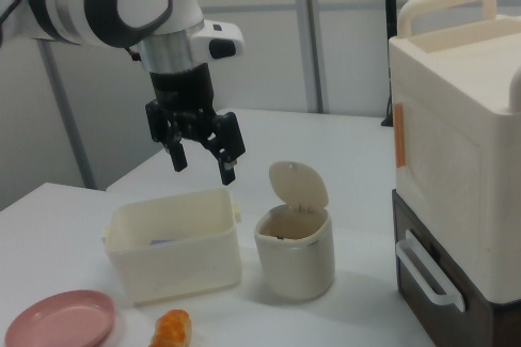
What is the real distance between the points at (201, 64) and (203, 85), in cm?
3.3
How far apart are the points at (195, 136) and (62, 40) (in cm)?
20.3
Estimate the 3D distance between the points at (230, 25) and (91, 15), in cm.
20.9
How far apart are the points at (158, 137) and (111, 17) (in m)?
0.259
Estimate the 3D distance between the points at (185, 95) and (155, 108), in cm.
9.4
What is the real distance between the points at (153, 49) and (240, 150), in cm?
16.9
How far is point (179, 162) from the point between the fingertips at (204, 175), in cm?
4.4
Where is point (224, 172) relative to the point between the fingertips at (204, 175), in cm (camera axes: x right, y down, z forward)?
3.4, 0.1, -4.2
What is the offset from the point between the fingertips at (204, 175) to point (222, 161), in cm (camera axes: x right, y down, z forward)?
3.3, -1.1, -5.8
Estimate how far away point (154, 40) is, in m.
0.767
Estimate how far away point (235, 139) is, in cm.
85.1
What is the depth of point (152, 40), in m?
0.767
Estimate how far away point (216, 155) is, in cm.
87.0
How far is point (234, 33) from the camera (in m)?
0.799
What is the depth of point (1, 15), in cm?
69.3
